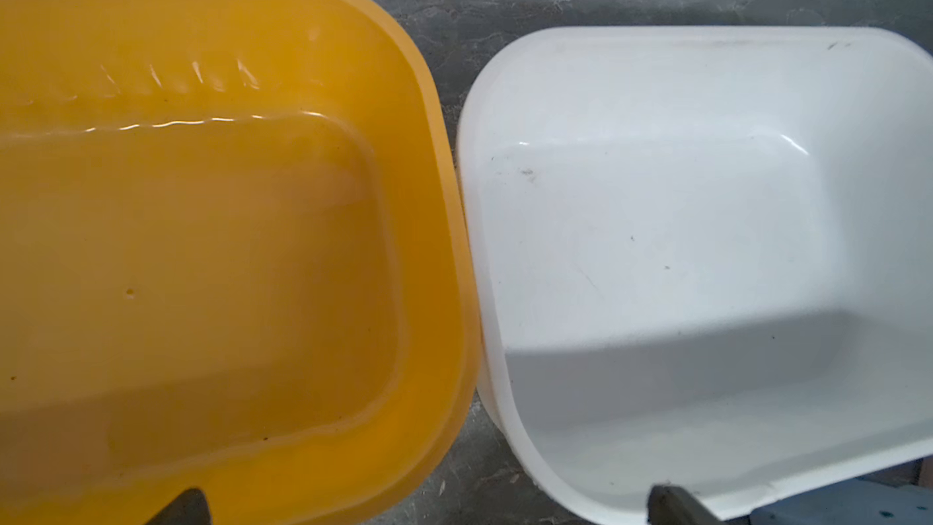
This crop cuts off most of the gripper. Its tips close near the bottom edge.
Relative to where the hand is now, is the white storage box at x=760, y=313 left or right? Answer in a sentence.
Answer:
To grasp the white storage box, the jaws have to slide right.
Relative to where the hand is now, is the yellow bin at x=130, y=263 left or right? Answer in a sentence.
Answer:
To grasp the yellow bin, the jaws have to slide left.
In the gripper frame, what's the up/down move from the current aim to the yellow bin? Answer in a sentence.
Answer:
Seen from the wrist camera, the yellow bin sits off the gripper axis vertically, at 0.8 cm up.
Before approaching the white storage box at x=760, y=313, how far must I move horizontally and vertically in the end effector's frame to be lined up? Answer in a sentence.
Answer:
The in-plane displacement from the gripper axis to the white storage box at x=760, y=313 amounts to 17.7 cm right and 3.8 cm down.
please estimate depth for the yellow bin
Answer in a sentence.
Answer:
The yellow bin has a depth from the camera of 17.9 cm.
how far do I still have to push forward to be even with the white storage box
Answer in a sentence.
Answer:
Counting only the direction the gripper points, the white storage box is ahead of the jaw tips by 13.5 cm.
